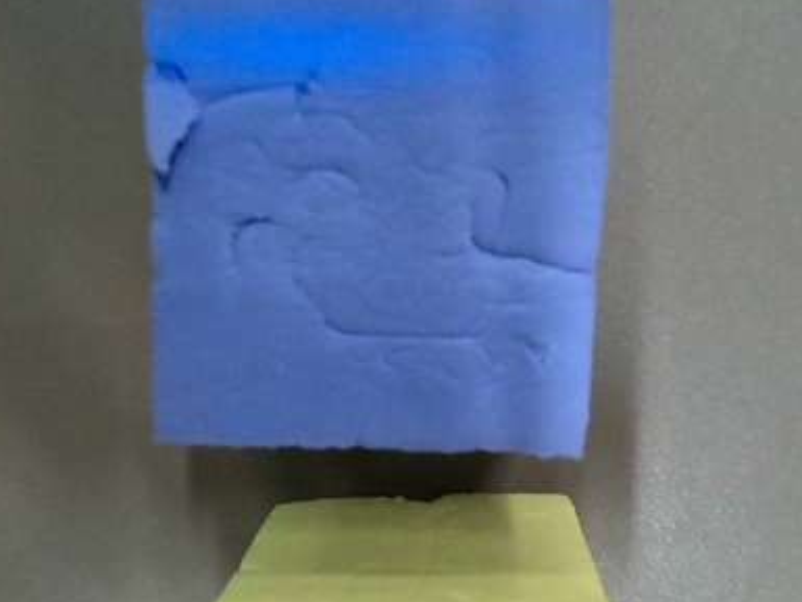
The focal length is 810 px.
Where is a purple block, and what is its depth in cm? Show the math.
Position in the image: (380, 151)
Endpoints: (156, 209), (602, 217)
Span in the image = √((602 - 156)² + (217 - 209)²) = 446 px
True span ≈ 5.7 cm
Distance = focal length × true span / span in the image = 810 × 5.7 / 446 = 10.4 cm
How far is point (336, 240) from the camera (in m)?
0.10
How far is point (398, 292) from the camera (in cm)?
10.5
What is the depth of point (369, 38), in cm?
9.9
